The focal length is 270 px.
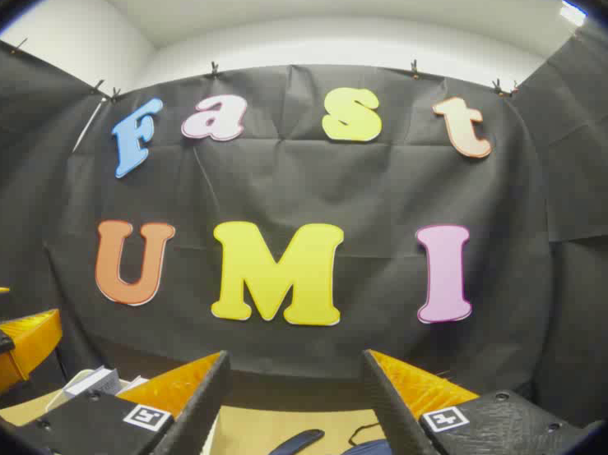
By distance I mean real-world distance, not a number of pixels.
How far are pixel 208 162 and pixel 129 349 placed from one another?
721 mm

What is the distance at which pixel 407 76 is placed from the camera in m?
0.808

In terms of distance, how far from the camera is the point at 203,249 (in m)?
0.714

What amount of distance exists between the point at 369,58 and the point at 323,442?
1477 millimetres

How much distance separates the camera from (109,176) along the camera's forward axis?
797mm

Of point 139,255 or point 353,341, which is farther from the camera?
point 139,255

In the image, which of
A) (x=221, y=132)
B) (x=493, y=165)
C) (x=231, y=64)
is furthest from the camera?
(x=231, y=64)

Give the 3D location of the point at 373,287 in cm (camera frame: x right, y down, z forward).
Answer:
(17.2, 16.0, 63.2)

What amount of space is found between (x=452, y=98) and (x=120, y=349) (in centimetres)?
146.7

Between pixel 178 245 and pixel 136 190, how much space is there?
0.284 metres

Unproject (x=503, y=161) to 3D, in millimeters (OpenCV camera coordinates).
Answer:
(609, -252, 650)

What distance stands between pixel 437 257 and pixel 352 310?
0.862 ft

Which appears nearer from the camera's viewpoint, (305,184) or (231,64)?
(305,184)

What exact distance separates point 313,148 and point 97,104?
45.23 inches

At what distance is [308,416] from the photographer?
0.607 meters

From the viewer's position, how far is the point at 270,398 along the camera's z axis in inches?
24.14

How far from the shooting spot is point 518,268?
58.5 cm

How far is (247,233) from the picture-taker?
2.312ft

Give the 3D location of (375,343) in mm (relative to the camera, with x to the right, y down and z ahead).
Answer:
(183, 323, 602)

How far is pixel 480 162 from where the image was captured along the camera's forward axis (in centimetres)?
66.7

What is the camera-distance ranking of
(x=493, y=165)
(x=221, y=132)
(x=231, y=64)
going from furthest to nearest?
1. (x=231, y=64)
2. (x=221, y=132)
3. (x=493, y=165)

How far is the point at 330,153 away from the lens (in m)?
0.735

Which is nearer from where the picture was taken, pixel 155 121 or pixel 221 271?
pixel 221 271
